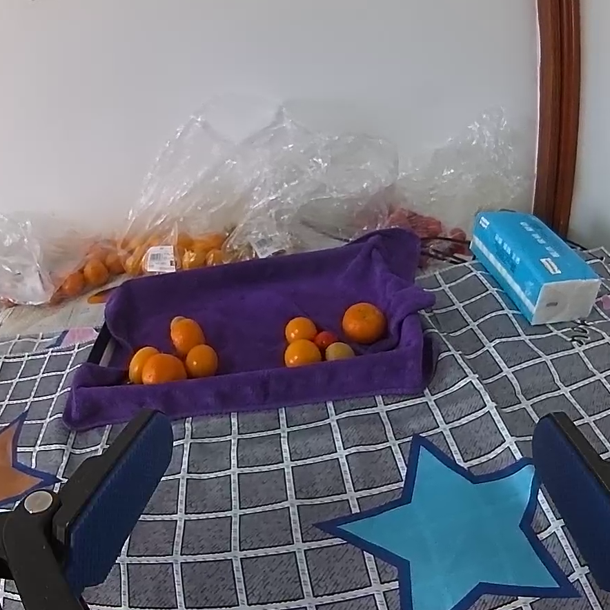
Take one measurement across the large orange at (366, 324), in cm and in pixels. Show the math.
Physical span ≈ 4.4 cm
Edge pixels: (345, 312), (384, 334)
Apparent span = √((384 - 345)² + (334 - 312)²) = 45 px
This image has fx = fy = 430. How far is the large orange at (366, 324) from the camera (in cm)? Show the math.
Distance = focal length × physical span / apparent span = 430 × 4.4 / 45 = 42.0 cm
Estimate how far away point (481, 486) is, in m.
0.272
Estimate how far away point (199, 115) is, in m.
0.483
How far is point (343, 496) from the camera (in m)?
0.280
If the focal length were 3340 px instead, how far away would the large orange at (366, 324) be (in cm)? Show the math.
Distance = focal length × physical span / apparent span = 3340 × 4.4 / 45 = 326.6 cm
